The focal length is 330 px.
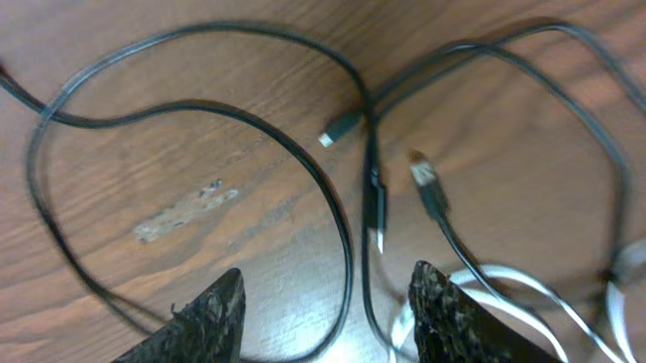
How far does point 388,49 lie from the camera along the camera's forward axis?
0.662 feet

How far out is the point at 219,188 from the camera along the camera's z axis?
219mm

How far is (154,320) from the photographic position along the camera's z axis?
227 millimetres

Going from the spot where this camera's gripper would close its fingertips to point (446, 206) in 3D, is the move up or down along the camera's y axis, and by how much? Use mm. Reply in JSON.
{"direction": "up", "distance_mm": 19}

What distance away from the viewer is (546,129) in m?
0.188

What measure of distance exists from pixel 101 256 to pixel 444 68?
0.265 meters

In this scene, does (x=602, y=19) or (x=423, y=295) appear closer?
(x=423, y=295)

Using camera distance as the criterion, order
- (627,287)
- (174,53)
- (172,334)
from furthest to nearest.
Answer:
1. (174,53)
2. (627,287)
3. (172,334)

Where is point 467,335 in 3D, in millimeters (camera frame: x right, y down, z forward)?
(28, 29, 61)

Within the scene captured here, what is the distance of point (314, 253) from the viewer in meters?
0.209

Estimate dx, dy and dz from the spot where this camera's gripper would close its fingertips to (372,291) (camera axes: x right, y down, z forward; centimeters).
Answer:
(3.3, 3.5, 10.9)

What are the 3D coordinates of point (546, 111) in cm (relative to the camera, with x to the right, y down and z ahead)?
(13.1, -4.0, 18.8)

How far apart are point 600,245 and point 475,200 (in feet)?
0.235

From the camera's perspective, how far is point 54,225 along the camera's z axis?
0.238m

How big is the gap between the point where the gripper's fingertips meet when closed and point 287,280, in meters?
0.123

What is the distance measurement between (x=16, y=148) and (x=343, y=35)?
25.3 centimetres

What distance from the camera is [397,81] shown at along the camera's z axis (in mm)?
201

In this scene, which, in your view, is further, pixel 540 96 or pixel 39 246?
pixel 39 246

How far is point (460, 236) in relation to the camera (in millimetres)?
196

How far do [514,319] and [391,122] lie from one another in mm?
137

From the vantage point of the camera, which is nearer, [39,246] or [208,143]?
[208,143]

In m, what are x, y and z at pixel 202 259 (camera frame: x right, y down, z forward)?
(-0.080, 0.054, 0.221)

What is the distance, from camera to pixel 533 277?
18.9cm

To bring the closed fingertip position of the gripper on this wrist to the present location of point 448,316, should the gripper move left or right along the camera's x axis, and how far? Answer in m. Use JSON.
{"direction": "right", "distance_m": 0.027}

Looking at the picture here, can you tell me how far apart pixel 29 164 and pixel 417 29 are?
29.0 centimetres

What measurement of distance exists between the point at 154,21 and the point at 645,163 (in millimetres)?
315

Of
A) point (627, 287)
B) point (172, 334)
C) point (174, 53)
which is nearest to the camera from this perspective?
point (172, 334)
